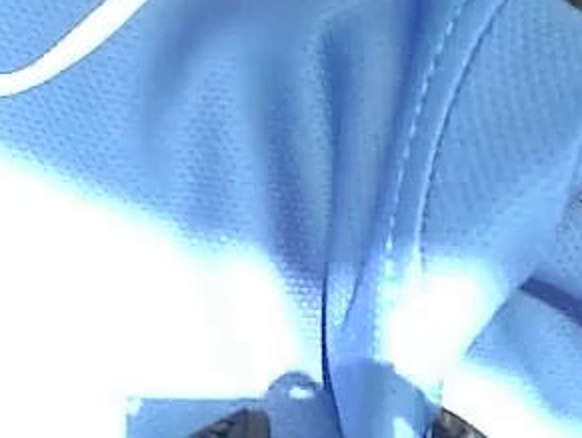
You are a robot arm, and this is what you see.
distance from the spot at (469, 219) to the spot at (527, 413) (millimeters) ... 37
camera range to the spot at (95, 403) (millimeters) ... 140
depth reading for the spot at (319, 7) (millimeters) ... 138
sensor-to-spot at (469, 219) distance (millimeters) ... 125
distance camera to the spot at (517, 431) (millimeters) ... 141
the spot at (469, 247) distance from viewpoint (millimeters) ... 125
range to the spot at (35, 131) (millimeters) ... 137
